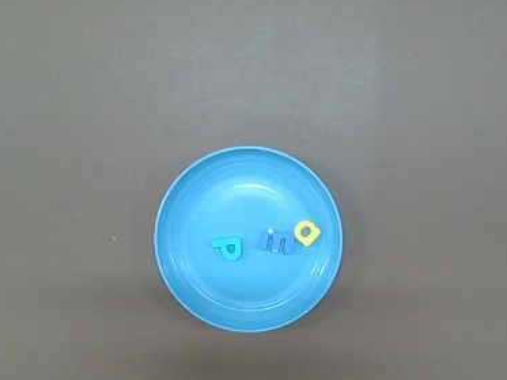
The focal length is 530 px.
viewer distance to the blue plate @ (248, 221): 0.568m
the blue plate @ (248, 221) width, estimated: 0.196m
